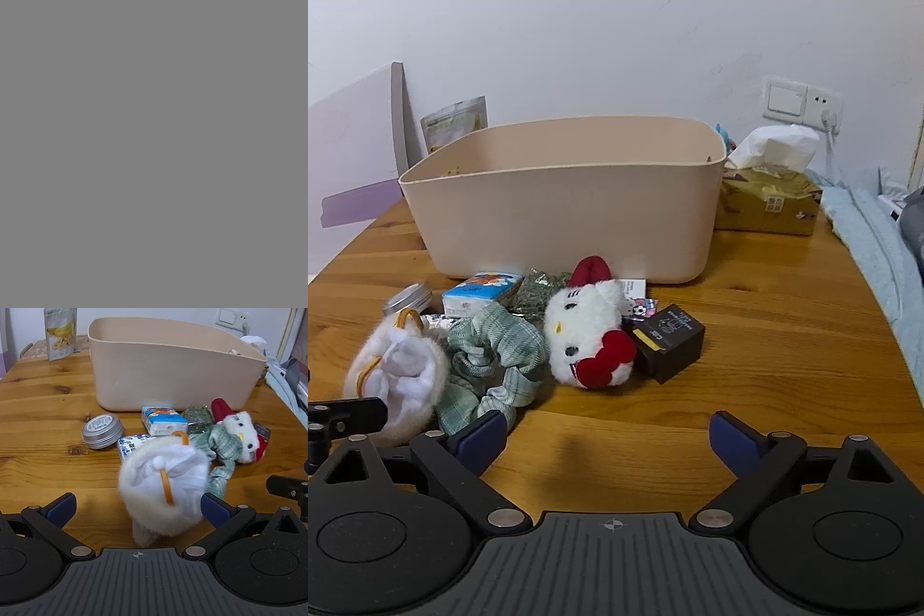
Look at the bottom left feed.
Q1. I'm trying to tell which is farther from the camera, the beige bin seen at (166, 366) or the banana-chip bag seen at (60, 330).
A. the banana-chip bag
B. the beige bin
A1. A

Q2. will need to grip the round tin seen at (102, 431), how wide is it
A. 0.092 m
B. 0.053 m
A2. B

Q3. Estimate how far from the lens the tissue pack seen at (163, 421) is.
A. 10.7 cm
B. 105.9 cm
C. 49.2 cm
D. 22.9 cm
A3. D

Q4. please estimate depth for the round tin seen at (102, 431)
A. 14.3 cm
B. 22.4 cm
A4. B

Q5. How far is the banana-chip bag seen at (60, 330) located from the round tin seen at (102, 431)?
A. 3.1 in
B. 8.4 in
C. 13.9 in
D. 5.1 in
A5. C

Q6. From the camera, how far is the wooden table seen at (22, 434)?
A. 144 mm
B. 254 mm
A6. B

